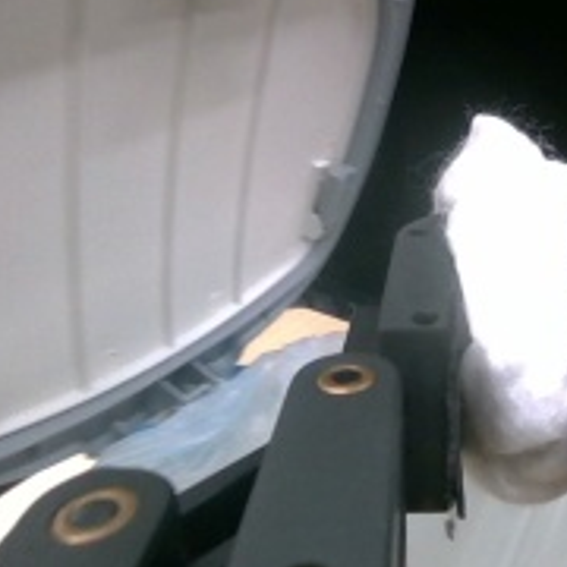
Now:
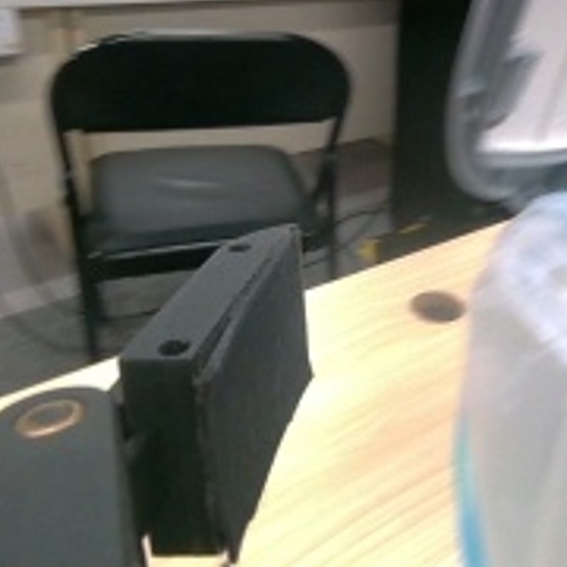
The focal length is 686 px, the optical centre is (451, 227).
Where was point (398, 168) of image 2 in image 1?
hidden
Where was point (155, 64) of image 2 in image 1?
out of view
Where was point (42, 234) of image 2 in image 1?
out of view
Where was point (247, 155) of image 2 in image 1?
out of view
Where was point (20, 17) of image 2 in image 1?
out of view
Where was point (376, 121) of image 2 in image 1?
hidden
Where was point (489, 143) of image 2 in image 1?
out of view
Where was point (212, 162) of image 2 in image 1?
out of view
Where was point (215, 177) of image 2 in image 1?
out of view
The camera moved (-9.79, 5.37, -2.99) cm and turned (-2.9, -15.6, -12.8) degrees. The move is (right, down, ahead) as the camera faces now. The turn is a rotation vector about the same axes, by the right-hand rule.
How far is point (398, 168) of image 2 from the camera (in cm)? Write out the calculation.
In image 1: hidden, so can't triangulate
Depth by eye ≈ 195.8 cm
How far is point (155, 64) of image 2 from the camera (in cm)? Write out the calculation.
In image 1: out of view, so can't triangulate
Depth by eye ≈ 98.0 cm
